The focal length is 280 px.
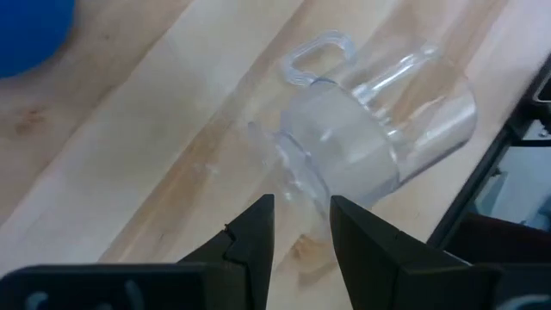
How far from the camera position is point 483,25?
208 millimetres

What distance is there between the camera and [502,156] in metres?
0.231

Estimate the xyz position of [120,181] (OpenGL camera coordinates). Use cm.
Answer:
(-8.1, -1.2, -14.1)

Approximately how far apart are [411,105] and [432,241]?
0.109 m

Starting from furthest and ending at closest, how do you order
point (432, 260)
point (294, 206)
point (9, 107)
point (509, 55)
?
point (509, 55), point (294, 206), point (9, 107), point (432, 260)

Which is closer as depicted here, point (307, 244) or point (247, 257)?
point (247, 257)

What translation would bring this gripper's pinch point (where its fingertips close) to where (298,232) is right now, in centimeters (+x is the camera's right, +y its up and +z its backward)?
(0.3, -2.9, -7.0)

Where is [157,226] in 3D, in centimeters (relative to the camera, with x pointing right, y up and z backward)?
(-6.6, -3.7, -15.0)

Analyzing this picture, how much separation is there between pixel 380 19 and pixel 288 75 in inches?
2.93

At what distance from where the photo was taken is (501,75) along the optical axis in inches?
8.71

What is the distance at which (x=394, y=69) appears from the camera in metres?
0.186

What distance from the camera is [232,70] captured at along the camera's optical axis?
0.152 m

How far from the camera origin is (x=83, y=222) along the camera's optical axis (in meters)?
0.138

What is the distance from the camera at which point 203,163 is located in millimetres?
154

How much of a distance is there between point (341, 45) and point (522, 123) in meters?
0.175

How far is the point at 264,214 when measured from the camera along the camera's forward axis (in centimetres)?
8.6

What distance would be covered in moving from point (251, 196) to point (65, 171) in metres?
0.094

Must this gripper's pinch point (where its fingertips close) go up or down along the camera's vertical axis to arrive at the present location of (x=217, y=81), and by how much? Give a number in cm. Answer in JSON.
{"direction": "up", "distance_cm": 6.0}

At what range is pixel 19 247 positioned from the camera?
0.131m

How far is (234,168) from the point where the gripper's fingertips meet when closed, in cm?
6.3

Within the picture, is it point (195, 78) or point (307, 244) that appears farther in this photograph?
point (307, 244)

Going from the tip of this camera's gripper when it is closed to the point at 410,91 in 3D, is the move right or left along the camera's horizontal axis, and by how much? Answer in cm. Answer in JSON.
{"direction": "right", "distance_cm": 8.2}

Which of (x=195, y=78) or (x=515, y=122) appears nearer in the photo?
(x=195, y=78)

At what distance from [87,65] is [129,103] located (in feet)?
0.080

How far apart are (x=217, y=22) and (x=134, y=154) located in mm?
81

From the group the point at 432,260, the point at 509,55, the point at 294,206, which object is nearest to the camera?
the point at 432,260

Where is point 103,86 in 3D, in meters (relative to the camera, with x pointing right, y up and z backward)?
(-0.084, 0.034, -0.134)
